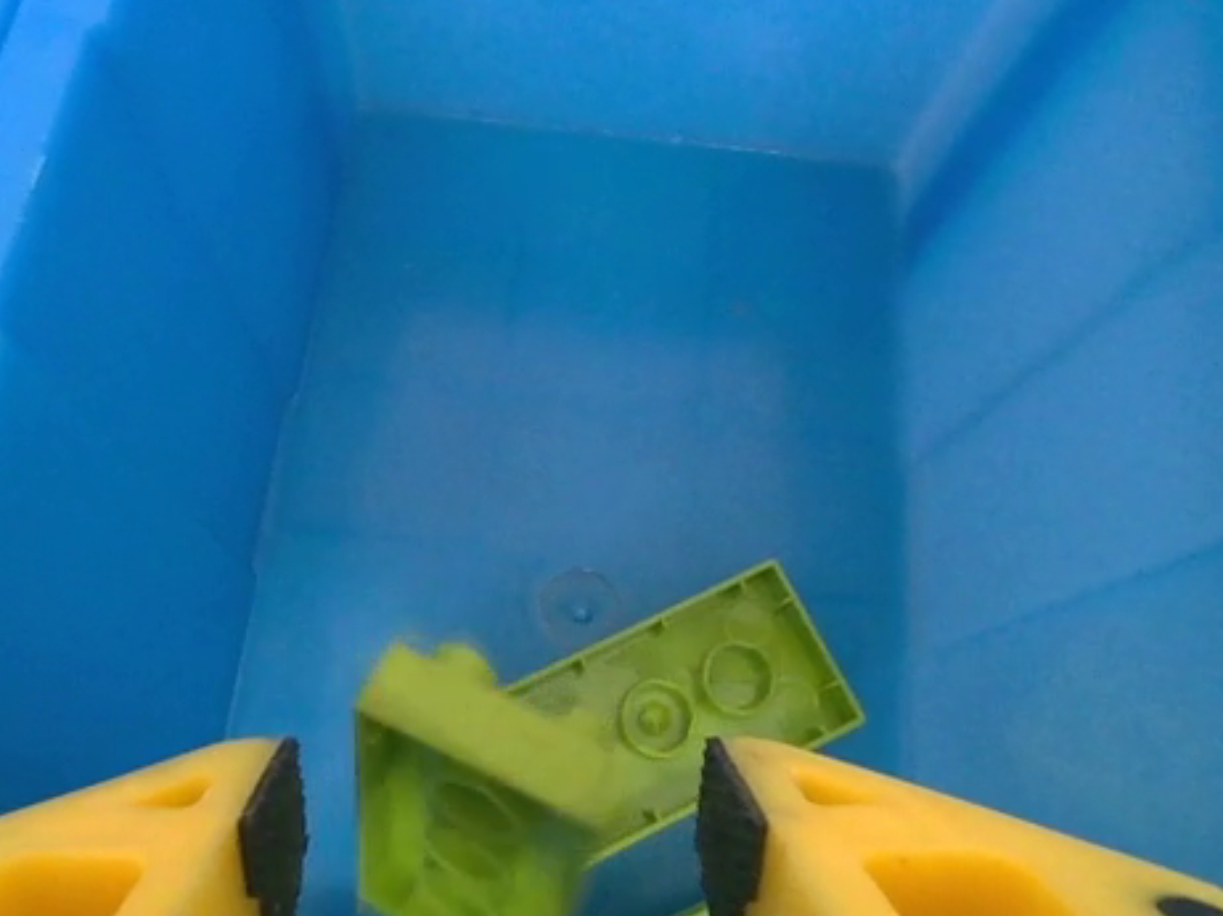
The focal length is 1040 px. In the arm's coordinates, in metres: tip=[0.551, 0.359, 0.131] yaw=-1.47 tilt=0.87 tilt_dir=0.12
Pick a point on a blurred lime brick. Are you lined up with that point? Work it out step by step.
Blurred lime brick: at (461, 829)
Where the gripper would land if lowered vertically: (511, 809)
Offset right in the image ≈ -0.007 m
Offset up in the image ≈ -0.003 m
Image right, in the arm's axes = (cos(yaw), sin(yaw)) = (cos(-1.47), sin(-1.47)) = (0.101, -0.995)
Image up, in the arm's axes = (-sin(yaw), cos(yaw)) = (0.995, 0.101)
Move = offset right · image right + offset up · image up = -0.007 · (0.101, -0.995) + (-0.003) · (0.995, 0.101) = (-0.004, 0.007) m
Target = tip + move = (0.551, 0.359) + (-0.004, 0.007) = (0.547, 0.366) m
Distance to move = √((-0.004)² + 0.007²) = 0.008 m
Lined up (within 0.02 m)? 0.008 < 0.02, so yes
